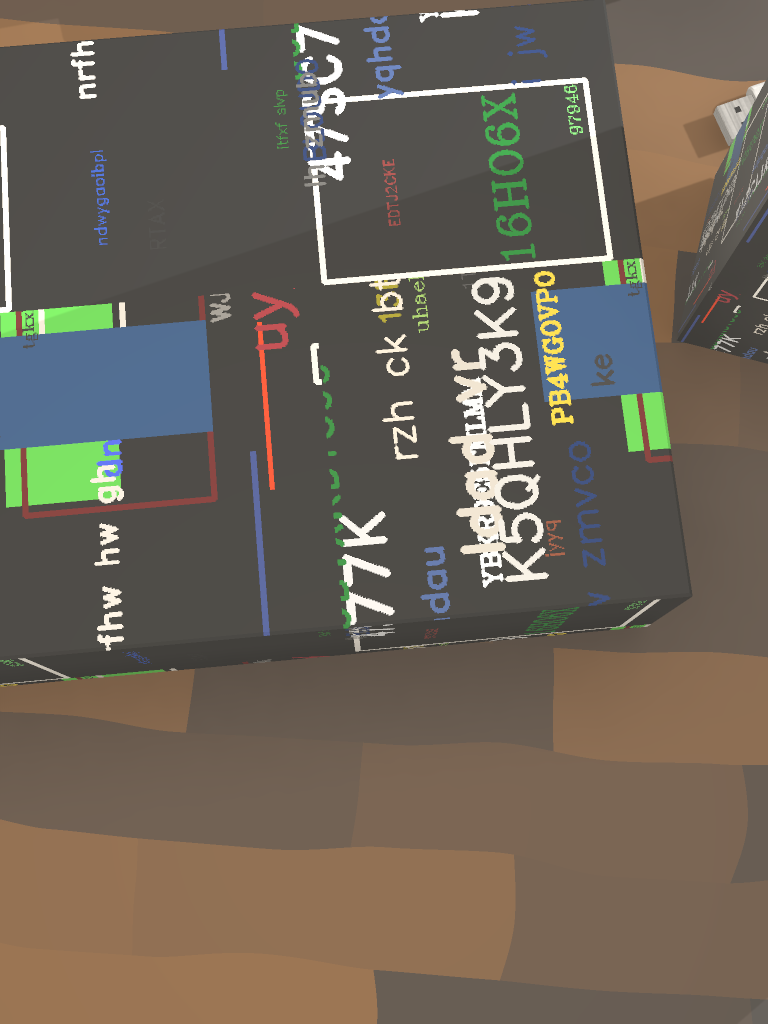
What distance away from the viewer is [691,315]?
373 millimetres

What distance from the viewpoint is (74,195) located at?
1.114 feet

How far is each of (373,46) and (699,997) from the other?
26.9cm

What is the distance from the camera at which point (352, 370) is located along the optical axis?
0.330 metres

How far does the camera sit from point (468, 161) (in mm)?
342

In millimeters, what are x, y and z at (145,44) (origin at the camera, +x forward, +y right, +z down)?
(349, -64, -125)

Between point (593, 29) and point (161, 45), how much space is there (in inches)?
4.55

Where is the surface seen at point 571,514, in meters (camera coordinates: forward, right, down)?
(0.322, 0.046, 0.001)

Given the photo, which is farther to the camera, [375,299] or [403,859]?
[403,859]

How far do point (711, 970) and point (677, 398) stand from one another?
0.528 feet

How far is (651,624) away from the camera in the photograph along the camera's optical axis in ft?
1.222

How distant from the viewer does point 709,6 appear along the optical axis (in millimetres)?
416

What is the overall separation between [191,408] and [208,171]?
2.54 inches

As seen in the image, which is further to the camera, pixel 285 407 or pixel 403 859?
pixel 403 859

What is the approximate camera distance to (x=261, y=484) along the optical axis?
0.323 m

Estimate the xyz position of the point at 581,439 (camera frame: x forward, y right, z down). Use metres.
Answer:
(0.326, 0.049, -0.018)

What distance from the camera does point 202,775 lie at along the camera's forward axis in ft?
1.190

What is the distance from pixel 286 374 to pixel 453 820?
5.15 inches

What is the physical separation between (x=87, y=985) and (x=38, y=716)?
0.073 m

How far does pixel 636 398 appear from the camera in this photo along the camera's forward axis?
1.077 ft
